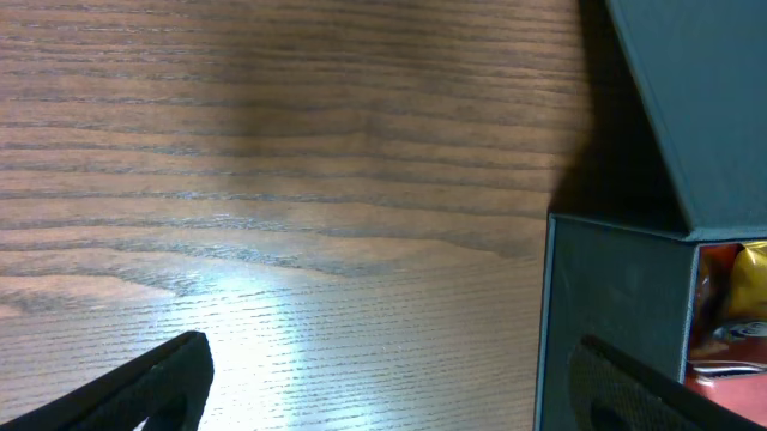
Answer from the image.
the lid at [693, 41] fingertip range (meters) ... 0.184
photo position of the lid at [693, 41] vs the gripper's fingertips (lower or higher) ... higher
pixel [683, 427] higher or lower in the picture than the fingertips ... lower
